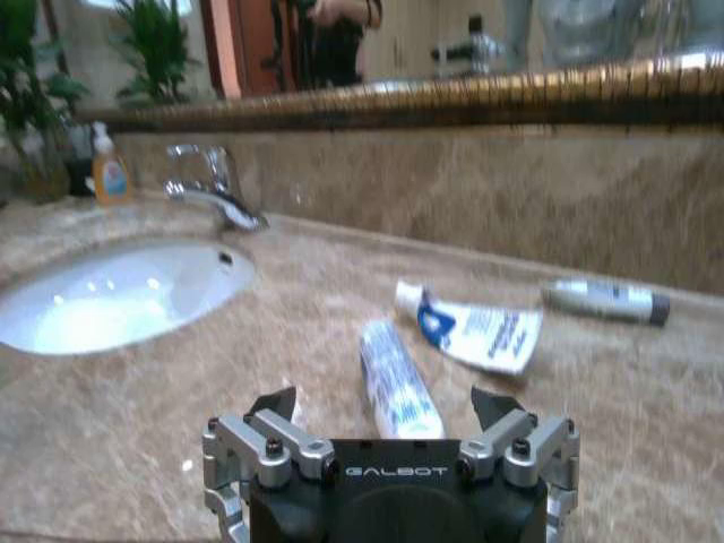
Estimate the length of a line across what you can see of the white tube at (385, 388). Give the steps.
Real span ~ 4.0 cm
Edges: (366, 398), (419, 373)
Span in the image = sqrt((419 - 366)**2 + (398 - 373)**2) = 59 px
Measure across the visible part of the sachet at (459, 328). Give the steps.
Real span ~ 11.4 cm
Edges: (415, 319), (535, 345)
Span in the image = sqrt((535 - 415)**2 + (345 - 319)**2) = 123 px
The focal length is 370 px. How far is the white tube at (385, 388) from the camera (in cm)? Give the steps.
Depth = focal length * real span / span in the image = 370 * 4.0 / 59 = 25.1 cm
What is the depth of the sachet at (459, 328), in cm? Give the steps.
Depth = focal length * real span / span in the image = 370 * 11.4 / 123 = 34.3 cm
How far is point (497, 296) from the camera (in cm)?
41.8
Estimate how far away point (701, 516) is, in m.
0.201
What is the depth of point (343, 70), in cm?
175.3
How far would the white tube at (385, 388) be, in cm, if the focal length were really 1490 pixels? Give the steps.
Depth = focal length * real span / span in the image = 1490 * 4.0 / 59 = 101.0 cm
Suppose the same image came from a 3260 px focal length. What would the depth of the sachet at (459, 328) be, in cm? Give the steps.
Depth = focal length * real span / span in the image = 3260 * 11.4 / 123 = 302.1 cm
